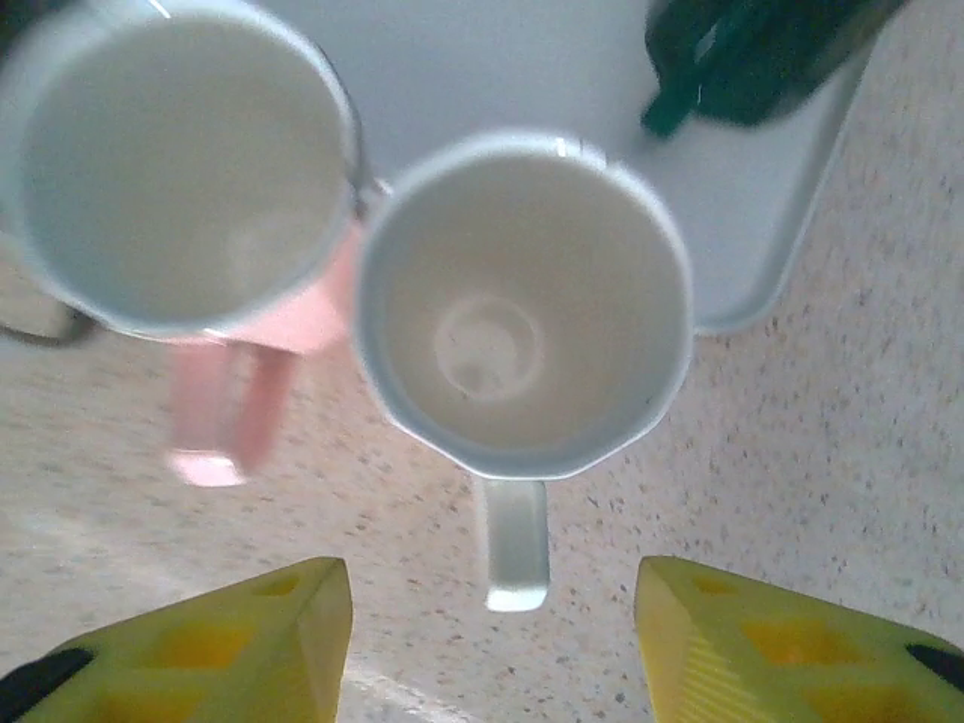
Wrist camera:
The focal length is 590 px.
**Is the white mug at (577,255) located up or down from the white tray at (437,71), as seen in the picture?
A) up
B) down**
B

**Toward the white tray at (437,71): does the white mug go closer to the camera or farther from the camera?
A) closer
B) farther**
B

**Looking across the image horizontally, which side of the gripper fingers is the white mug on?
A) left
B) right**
B

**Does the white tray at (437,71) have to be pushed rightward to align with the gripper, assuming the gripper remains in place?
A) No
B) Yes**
B

